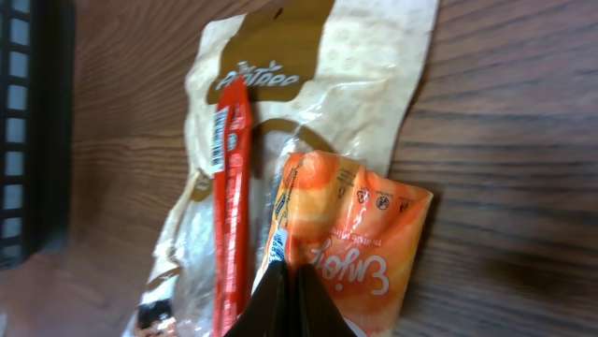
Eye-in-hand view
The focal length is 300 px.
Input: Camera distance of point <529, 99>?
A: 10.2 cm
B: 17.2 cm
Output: A
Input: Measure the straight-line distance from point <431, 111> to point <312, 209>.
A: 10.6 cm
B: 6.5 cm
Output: B
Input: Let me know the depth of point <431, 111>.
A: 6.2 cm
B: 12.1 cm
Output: B
